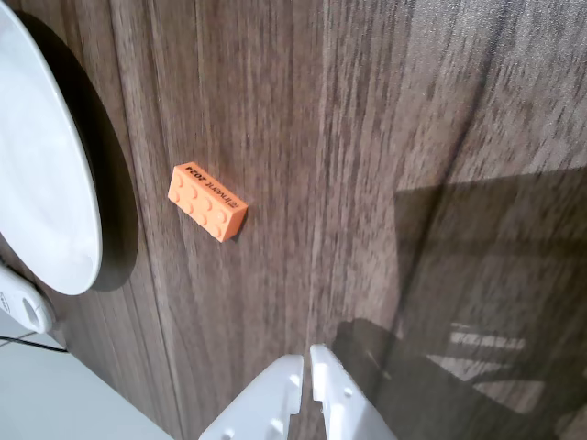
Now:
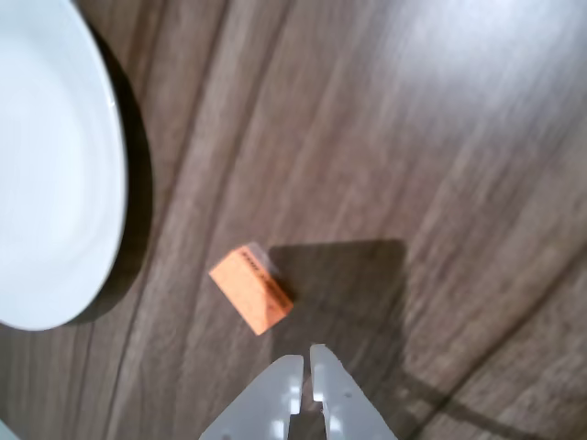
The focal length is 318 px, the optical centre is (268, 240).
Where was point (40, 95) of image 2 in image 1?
[26, 97]
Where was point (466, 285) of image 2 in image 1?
[392, 106]
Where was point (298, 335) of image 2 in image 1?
[262, 236]
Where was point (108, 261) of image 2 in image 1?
[94, 213]
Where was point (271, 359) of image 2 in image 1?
[252, 268]
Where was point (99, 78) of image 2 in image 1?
[31, 53]
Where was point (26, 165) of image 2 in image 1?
[41, 161]
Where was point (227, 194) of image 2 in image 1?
[163, 117]
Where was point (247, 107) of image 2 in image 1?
[143, 18]
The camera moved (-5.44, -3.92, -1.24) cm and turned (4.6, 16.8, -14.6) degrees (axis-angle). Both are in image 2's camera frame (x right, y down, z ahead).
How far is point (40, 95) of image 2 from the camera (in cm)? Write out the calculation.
Same point in image 1: (26, 97)
Lens distortion: small
Corrected for the turn = (26, 97) rotated by (-4.6, -16.8, 14.6) degrees = (-89, 4)
Shift in x = -89 - 40 = -129 px
Pixels from centre = -89 - 268 = -357 px
Depth = (focal length * move right - pixels from centre * move ahead) / shift = (318 * (-5.44) - (-357) * (-1.24)) / (-129) = (-1729.92 - 442.68) / (-129) = -2172.6 / (-129) = 16.8 cm
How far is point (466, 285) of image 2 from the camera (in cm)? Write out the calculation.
Same point in image 1: (392, 106)
Lens distortion: small
Corrected for the turn = (392, 106) rotated by (-4.6, -16.8, 14.6) degrees = (315, 164)
Shift in x = 315 - 466 = -151 px
Pixels from centre = 315 - 268 = 47 px
Depth = (focal length * move right - pixels from centre * move ahead) / shift = (318 * (-5.44) - 47 * (-1.24)) / (-151) = (-1729.92 - (-58.28)) / (-151) = -1671.64 / (-151) = 11.1 cm
